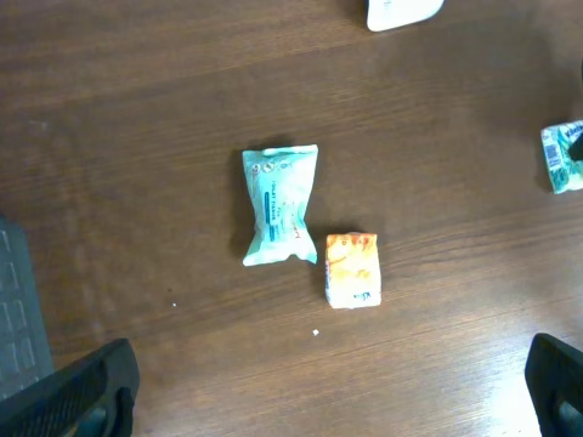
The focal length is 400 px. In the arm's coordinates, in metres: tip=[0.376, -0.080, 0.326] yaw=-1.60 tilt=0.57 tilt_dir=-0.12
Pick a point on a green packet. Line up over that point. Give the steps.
Green packet: pixel (575, 175)
Where the gripper would land: (317, 284)
Offset right in the picture ≈ 0.283 m
Offset up in the picture ≈ 0.121 m
Picture right, in the arm's axes = (cos(yaw), sin(yaw)) = (cos(-1.60), sin(-1.60)) = (-0.029, -1.000)
Picture up, in the arm's axes = (-sin(yaw), cos(yaw)) = (1.000, -0.029)
Move = offset right × picture right + offset up × picture up = 0.283 × (-0.029, -1.000) + 0.121 × (1.000, -0.029) = (0.113, -0.287) m
Goal = tip + move = (0.376, -0.080) + (0.113, -0.287) = (0.489, -0.367) m
Length of the move = √(0.113² + (-0.287)²) = 0.308 m
Already lined up (within 0.02 m)? 0.308 ≥ 0.02, so no
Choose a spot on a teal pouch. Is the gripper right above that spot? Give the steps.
Teal pouch: pixel (278, 169)
Where the gripper would land: (317, 284)
Offset right in the picture ≈ -0.040 m
Offset up in the picture ≈ 0.116 m
Picture right, in the arm's axes = (cos(yaw), sin(yaw)) = (cos(-1.60), sin(-1.60)) = (-0.029, -1.000)
Picture up, in the arm's axes = (-sin(yaw), cos(yaw)) = (1.000, -0.029)
Move = offset right × picture right + offset up × picture up = -0.040 × (-0.029, -1.000) + 0.116 × (1.000, -0.029) = (0.117, 0.037) m
Goal = tip + move = (0.376, -0.080) + (0.117, 0.037) = (0.493, -0.043) m
Length of the move = √(0.117² + 0.037²) = 0.123 m
Lined up (within 0.02 m)? 0.123 ≥ 0.02, so no
